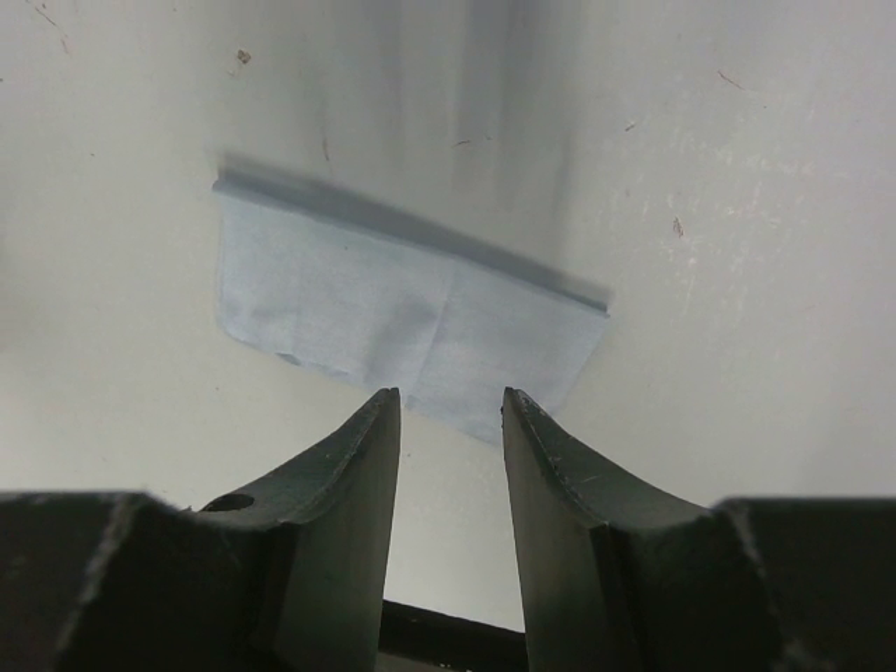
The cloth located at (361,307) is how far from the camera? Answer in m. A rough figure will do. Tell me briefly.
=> The distance between the lens and the cloth located at (361,307) is 0.20 metres.
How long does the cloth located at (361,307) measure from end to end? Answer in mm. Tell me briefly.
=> The longest measurement of the cloth located at (361,307) is around 138 millimetres.
